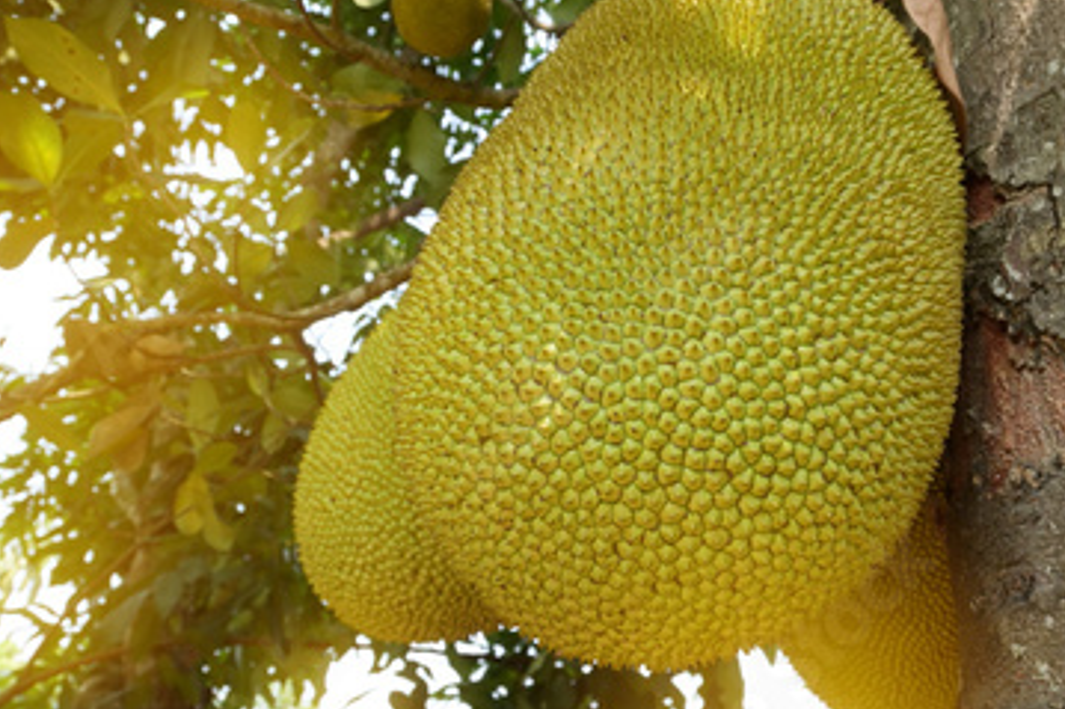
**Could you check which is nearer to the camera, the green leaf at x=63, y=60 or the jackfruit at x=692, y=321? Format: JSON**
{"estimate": "jackfruit"}

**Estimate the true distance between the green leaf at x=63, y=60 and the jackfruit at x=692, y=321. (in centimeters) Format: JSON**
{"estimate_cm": 56.2}

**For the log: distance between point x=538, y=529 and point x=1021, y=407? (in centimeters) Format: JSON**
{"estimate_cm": 30.3}

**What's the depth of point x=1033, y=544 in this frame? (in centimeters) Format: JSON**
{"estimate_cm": 87.1}

